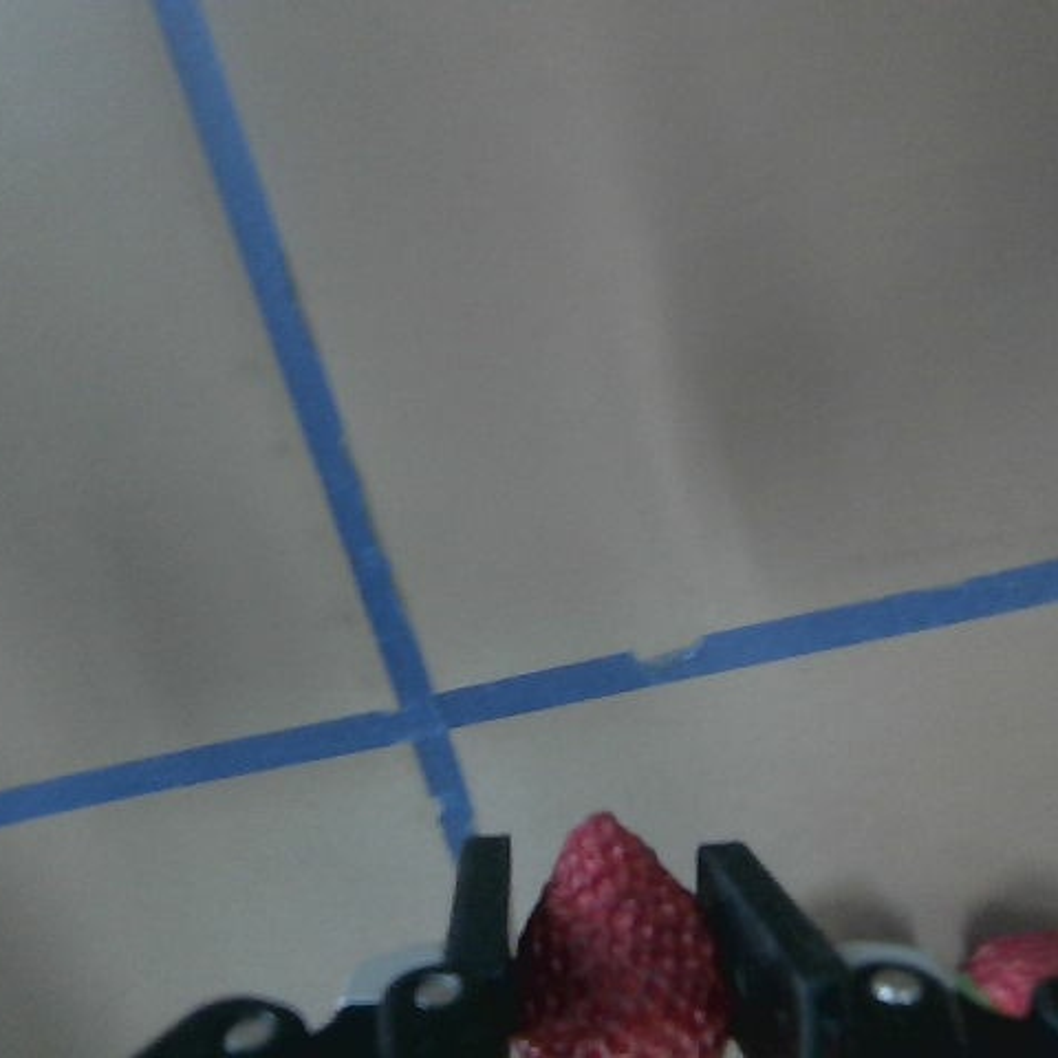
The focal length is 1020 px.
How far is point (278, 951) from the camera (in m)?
0.275
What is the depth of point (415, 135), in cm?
21.2
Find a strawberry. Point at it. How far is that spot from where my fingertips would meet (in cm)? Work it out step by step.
Where the fingertips would meet: at (612, 900), depth ≈ 16.0 cm
Strawberry: at (616, 953), depth ≈ 12.8 cm
Forward = object depth − fingertip depth = 12.8 − 16.0 = -3.2 cm
Right of the fingertips ≈ -0.2 cm
Down from the fingertips ≈ -0.5 cm
Straight-line distance = √(forward² + right² + down²) = √((-3.2)² + (-0.2)² + (-0.5)²) = 3.2 cm
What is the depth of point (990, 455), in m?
0.215
